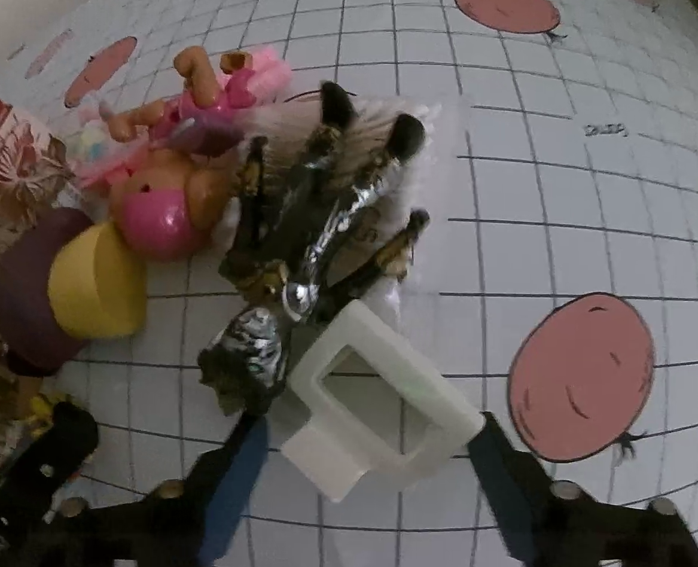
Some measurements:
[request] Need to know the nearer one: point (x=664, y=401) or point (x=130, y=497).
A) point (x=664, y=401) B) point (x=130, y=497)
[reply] A
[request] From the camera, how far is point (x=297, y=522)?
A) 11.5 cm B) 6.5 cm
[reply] A
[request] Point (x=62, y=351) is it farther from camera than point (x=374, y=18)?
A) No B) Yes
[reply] A
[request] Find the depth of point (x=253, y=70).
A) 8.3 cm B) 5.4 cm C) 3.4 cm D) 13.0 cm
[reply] D
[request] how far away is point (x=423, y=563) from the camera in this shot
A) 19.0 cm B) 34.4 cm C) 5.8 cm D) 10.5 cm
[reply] D
